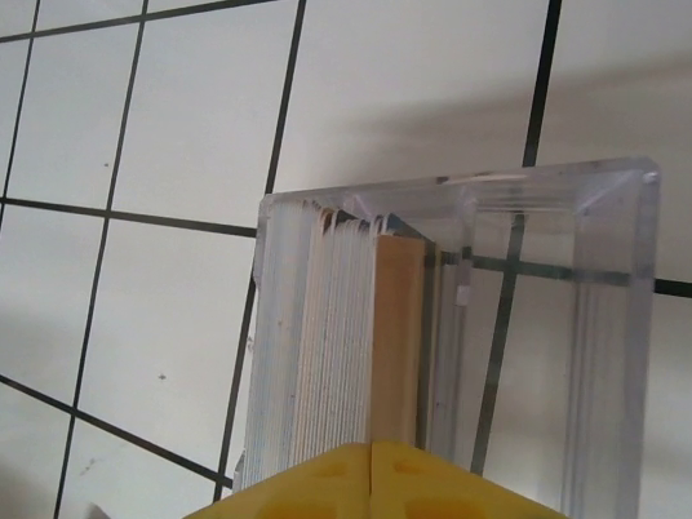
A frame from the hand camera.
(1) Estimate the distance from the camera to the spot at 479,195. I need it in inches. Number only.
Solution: 6.2
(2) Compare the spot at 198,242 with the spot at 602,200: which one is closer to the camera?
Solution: spot at 602,200
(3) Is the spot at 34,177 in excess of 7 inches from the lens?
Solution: yes
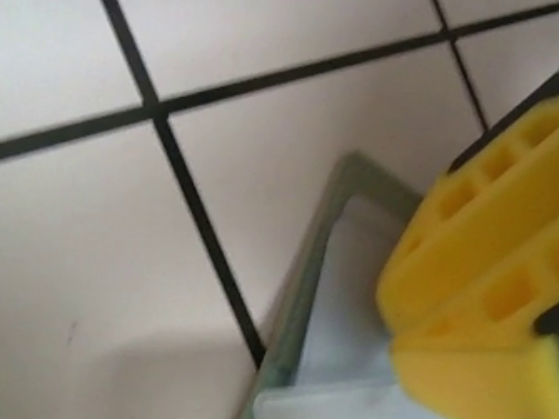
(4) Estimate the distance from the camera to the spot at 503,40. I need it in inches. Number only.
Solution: 8.3
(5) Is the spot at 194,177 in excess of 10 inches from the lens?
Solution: no
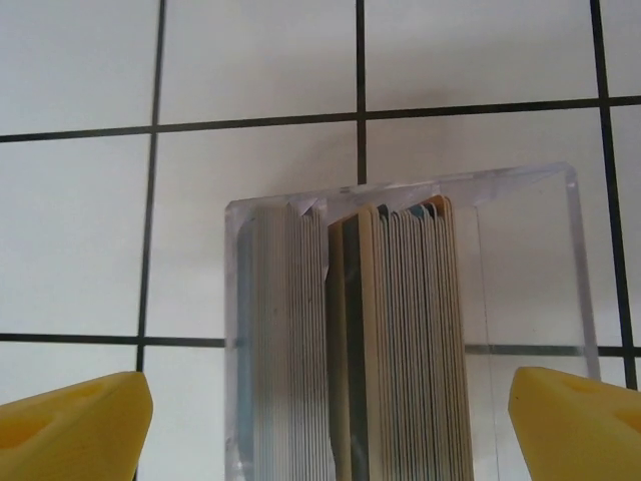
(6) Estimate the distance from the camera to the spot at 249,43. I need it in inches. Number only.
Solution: 7.4
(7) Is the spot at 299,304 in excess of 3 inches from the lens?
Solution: yes
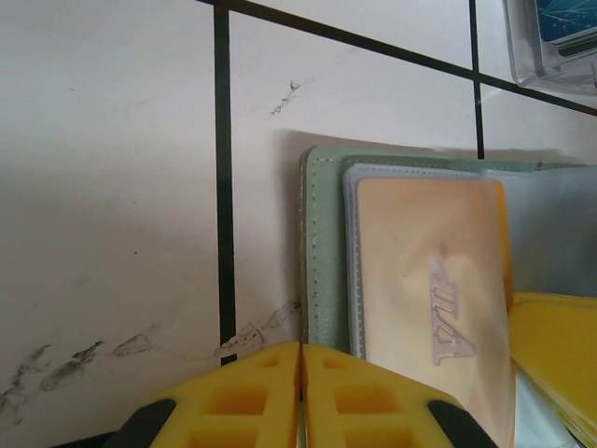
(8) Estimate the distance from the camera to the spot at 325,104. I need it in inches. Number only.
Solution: 4.1
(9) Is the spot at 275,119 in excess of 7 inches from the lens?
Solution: no
